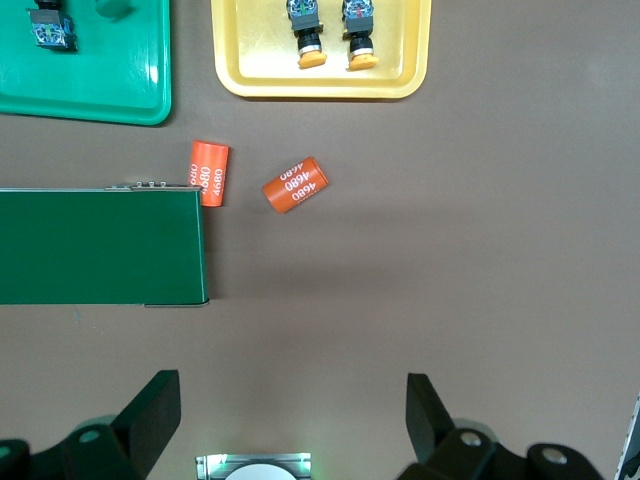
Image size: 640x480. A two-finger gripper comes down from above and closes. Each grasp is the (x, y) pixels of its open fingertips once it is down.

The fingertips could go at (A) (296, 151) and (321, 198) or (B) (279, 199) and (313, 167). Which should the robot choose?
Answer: A

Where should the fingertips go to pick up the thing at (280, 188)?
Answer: [[282, 163], [309, 203]]

